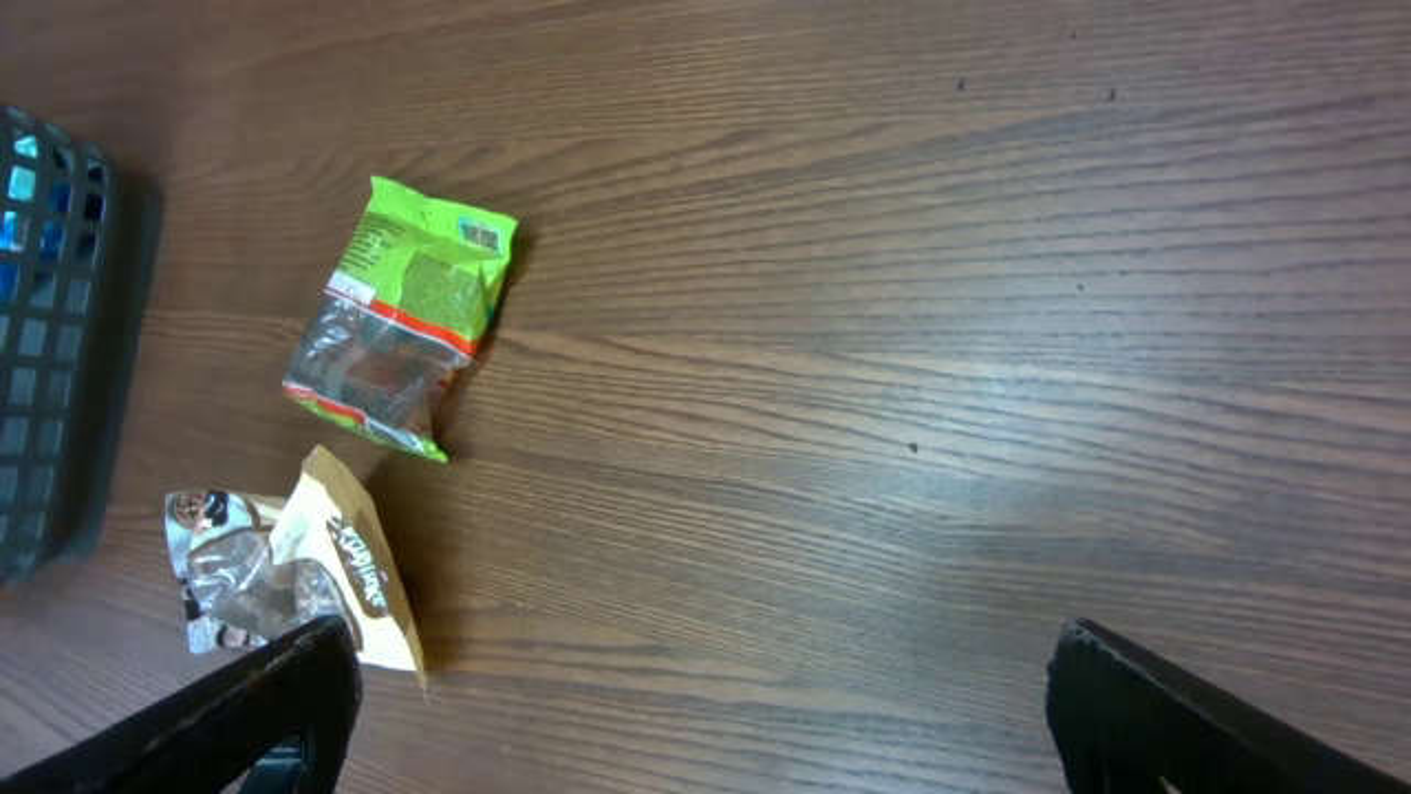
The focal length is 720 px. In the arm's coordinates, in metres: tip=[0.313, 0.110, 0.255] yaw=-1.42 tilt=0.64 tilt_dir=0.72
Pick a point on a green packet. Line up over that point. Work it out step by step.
Green packet: at (389, 340)
Where the gripper would land: (910, 520)
Gap right in the picture ≈ -0.307 m
Gap up in the picture ≈ 0.102 m
Picture right, in the arm's axes = (cos(yaw), sin(yaw)) = (cos(-1.42), sin(-1.42)) = (0.150, -0.989)
Picture up, in the arm's axes = (-sin(yaw), cos(yaw)) = (0.989, 0.150)
Move = gap right * picture right + gap up * picture up = -0.307 * (0.150, -0.989) + 0.102 * (0.989, 0.150) = (0.055, 0.319) m
New position = tip + move = (0.313, 0.110) + (0.055, 0.319) = (0.368, 0.429) m
Length of the move = sqrt(0.055^2 + 0.319^2) = 0.324 m
Lined up before moving (within 0.02 m)? 0.324 >= 0.02, so no
